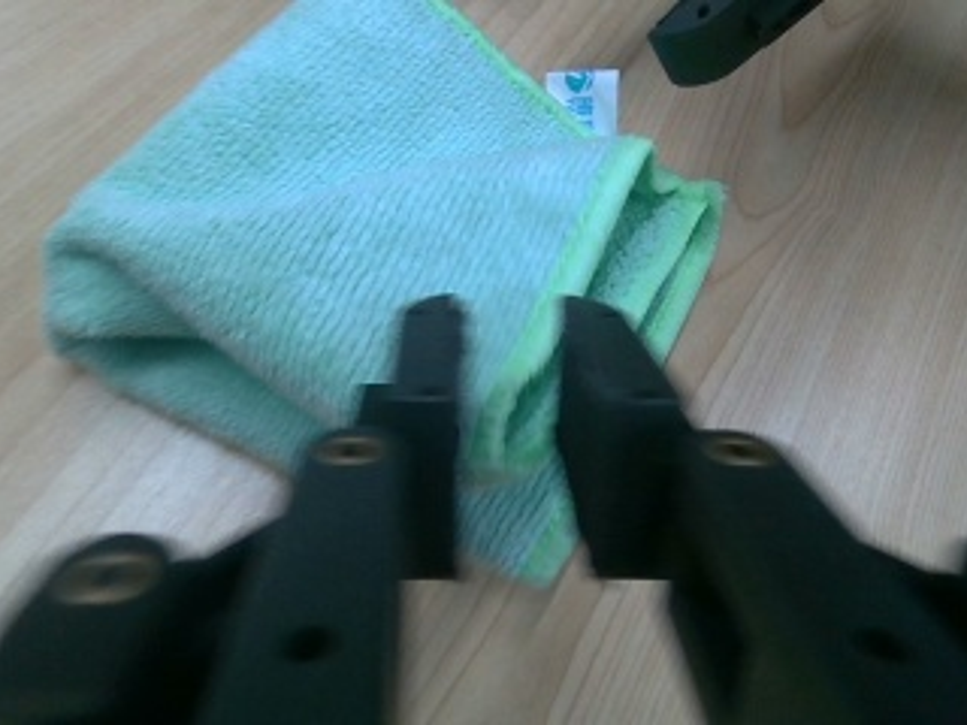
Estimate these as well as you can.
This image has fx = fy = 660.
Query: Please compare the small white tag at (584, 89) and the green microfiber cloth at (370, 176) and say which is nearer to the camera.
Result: the green microfiber cloth
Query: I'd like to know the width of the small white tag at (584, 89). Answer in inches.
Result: approx. 0.6in
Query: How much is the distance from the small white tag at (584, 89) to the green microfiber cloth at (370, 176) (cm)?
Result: approx. 7.4cm
